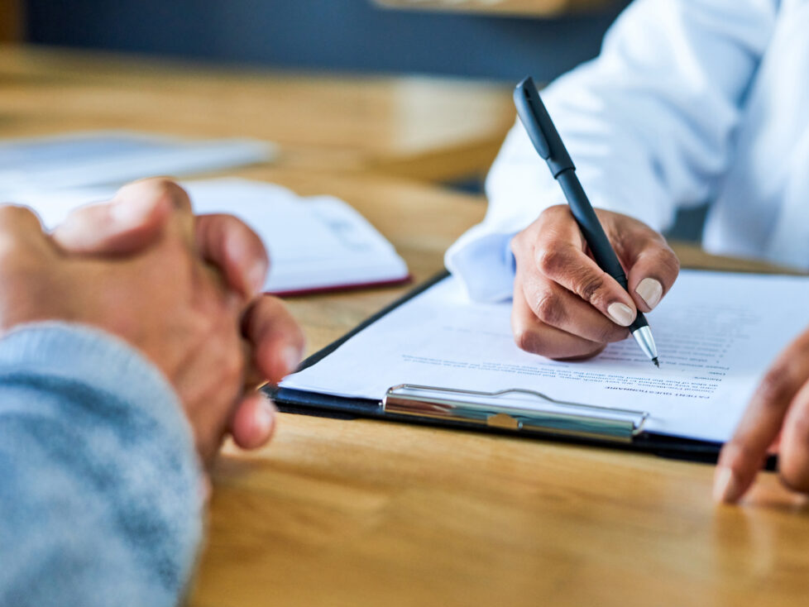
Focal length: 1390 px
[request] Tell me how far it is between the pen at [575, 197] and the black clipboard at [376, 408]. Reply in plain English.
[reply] The Euclidean distance from the pen at [575, 197] to the black clipboard at [376, 408] measures 0.174 m.
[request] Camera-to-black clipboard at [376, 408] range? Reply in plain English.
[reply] The black clipboard at [376, 408] sits 0.616 m from the camera.
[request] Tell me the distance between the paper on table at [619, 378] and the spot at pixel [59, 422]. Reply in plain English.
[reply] The actual distance between the paper on table at [619, 378] and the spot at pixel [59, 422] is close to 0.264 m.
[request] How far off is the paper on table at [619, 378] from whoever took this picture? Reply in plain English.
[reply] The paper on table at [619, 378] appears at a camera distance of 0.639 m.
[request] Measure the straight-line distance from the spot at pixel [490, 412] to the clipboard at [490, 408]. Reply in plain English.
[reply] The spot at pixel [490, 412] and the clipboard at [490, 408] are 0.002 m apart.
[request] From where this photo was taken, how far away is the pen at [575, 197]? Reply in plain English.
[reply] The z-distance from the camera to the pen at [575, 197] is 0.719 m.
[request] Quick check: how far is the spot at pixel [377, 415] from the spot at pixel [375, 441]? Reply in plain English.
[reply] From the spot at pixel [377, 415] to the spot at pixel [375, 441] it is 0.019 m.
